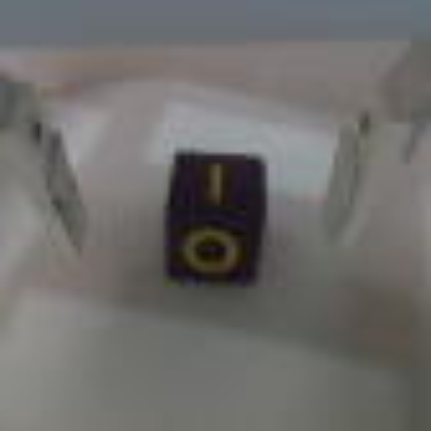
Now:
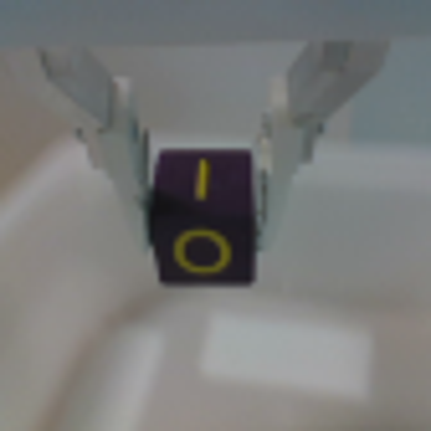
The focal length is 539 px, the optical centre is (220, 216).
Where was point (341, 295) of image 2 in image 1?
[322, 77]
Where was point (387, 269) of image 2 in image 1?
[386, 47]
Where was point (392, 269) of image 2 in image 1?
[392, 48]
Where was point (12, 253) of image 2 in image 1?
out of view
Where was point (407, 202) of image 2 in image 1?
out of view
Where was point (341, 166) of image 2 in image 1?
out of view
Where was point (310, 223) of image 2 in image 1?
out of view
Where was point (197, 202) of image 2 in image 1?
moved
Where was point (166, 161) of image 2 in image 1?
moved
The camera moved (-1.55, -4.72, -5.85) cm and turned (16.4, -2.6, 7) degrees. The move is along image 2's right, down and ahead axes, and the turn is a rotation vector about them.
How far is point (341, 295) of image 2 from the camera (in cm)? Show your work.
Match in image 1: (322, 77)
Lens distortion: small
Corrected for the turn = (322, 77) rotated by (-16.4, 2.6, -7) degrees = (336, 221)
Parallax in y = 221 - 295 = -74 px
Pixels from centre = 221 - 216 = 5 px
Depth = (focal length · move down - pixels from centre · move ahead) / parallax = (539 · (-4.72) - 5 · (-5.85)) / (-74) = (-2544.08 - (-29.25)) / (-74) = -2514.83 / (-74) = 34.0 cm
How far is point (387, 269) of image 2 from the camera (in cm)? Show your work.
Match in image 1: (386, 47)
Lens distortion: small
Corrected for the turn = (386, 47) rotated by (-16.4, 2.6, -7) degrees = (392, 186)
Parallax in y = 186 - 269 = -83 px
Pixels from centre = 186 - 216 = -30 px
Depth = (focal length · move down - pixels from centre · move ahead) / parallax = (539 · (-4.72) - (-30) · (-5.85)) / (-83) = (-2544.08 - 175.5) / (-83) = -2719.58 / (-83) = 32.8 cm
